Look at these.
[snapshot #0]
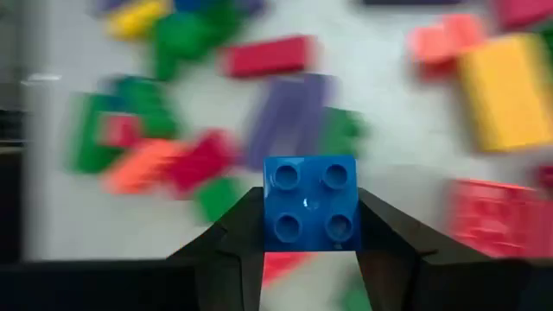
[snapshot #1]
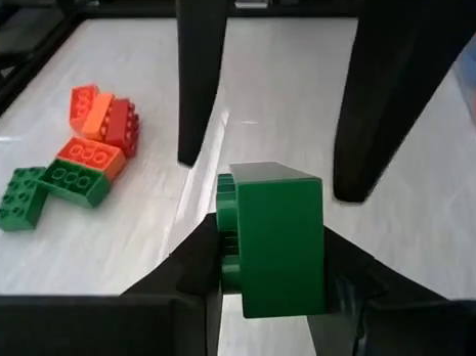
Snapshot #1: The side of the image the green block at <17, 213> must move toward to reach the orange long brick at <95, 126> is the right.
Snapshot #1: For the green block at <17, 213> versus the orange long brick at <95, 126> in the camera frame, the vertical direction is down.
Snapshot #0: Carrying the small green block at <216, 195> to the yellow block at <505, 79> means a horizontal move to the right in the frame.
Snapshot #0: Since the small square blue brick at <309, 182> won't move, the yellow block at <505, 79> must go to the left in the image to meet it.
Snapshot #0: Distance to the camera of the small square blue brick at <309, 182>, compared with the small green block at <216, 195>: closer.
